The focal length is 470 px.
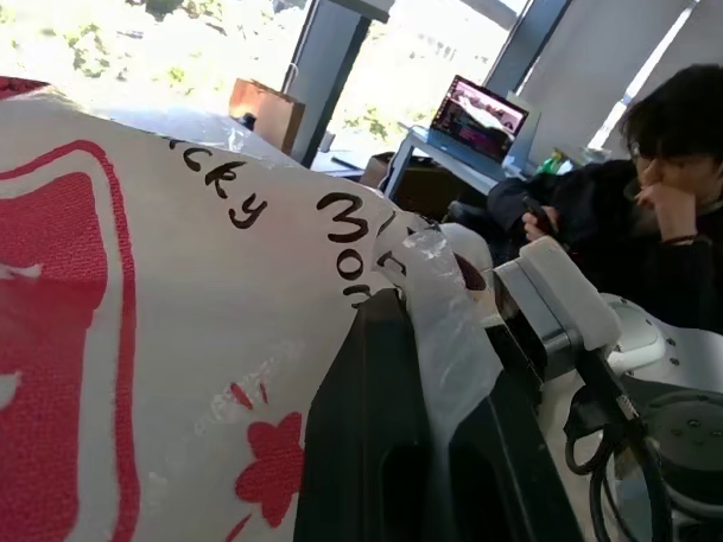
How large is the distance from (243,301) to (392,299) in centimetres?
4.3

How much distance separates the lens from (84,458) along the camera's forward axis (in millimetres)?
102

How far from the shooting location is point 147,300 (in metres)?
0.117

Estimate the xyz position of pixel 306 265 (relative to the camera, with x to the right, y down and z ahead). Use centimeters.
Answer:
(-1.3, -0.1, 11.2)

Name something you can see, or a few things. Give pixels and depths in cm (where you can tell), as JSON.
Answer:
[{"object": "seated person", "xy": [677, 166], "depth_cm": 86.7}, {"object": "film", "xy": [448, 332]}, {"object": "laptop", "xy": [482, 112]}]

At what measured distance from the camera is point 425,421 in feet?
0.207

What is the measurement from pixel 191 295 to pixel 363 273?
0.146ft

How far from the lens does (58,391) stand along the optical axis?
0.108 metres

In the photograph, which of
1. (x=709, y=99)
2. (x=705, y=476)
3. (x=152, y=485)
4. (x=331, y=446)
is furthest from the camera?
(x=709, y=99)

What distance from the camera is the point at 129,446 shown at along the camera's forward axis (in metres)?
0.104

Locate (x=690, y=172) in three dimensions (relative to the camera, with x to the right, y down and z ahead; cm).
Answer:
(60.7, -18.2, 86.2)

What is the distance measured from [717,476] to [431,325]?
0.220 meters

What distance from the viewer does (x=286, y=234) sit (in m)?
0.115

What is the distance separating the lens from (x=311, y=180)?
11.7 centimetres

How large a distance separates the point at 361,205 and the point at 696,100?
1.000 m

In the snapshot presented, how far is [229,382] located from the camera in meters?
0.108

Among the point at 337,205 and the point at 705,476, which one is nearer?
the point at 337,205
